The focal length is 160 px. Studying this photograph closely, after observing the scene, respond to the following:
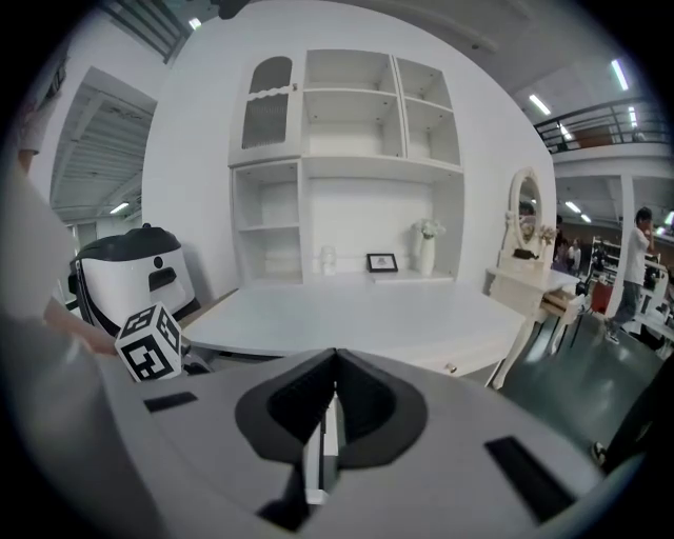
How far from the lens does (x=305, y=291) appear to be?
57.7 cm

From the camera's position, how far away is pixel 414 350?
28.7cm

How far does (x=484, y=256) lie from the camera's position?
879mm

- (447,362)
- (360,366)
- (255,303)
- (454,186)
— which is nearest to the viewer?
(360,366)

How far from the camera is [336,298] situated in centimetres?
51.5

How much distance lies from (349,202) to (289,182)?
12.93 inches

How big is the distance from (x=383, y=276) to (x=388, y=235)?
24.8 cm

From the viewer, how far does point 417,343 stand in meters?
0.288

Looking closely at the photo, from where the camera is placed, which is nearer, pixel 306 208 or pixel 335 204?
pixel 306 208

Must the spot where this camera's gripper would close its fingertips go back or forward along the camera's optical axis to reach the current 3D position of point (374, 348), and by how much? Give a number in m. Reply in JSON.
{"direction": "forward", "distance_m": 0.178}

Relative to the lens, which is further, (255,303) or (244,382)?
(255,303)

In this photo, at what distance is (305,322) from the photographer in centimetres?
37.7

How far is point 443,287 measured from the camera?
0.589 meters

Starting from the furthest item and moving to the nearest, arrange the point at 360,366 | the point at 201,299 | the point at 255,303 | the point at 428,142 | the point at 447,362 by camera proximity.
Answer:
the point at 201,299
the point at 428,142
the point at 255,303
the point at 447,362
the point at 360,366

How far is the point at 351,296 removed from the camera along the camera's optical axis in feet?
1.755

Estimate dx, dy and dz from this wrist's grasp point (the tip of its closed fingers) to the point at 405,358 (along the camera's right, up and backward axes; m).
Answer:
(0.147, -0.132, -0.188)

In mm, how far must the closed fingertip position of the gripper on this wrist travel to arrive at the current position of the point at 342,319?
296

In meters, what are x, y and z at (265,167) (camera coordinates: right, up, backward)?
(-0.284, 0.397, -0.518)

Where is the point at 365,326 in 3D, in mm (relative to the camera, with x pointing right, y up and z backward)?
(63, -133, -359)

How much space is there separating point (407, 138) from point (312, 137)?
0.480 meters

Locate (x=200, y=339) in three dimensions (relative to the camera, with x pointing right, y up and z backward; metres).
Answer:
(-0.316, -0.157, -0.275)

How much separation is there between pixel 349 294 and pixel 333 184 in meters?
0.562

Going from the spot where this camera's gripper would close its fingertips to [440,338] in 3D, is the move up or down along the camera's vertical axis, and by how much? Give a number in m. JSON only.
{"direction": "down", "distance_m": 0.096}

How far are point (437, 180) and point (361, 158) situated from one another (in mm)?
456

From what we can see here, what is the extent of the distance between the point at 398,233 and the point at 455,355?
66.6cm

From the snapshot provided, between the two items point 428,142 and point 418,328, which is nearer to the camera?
point 418,328

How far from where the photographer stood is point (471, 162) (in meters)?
0.708
